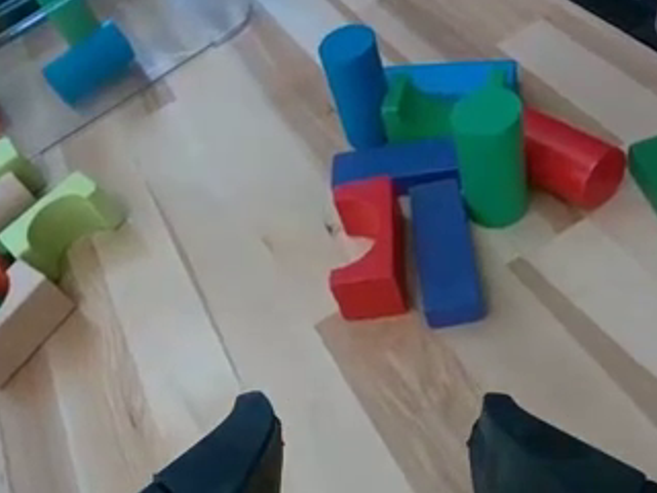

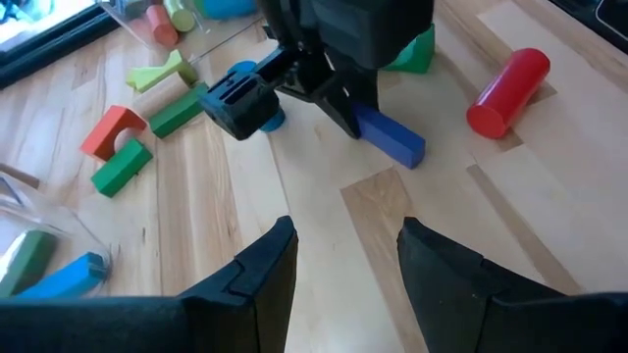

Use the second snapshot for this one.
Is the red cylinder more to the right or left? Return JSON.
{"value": "right"}
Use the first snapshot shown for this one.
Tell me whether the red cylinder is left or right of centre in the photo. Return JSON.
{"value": "right"}
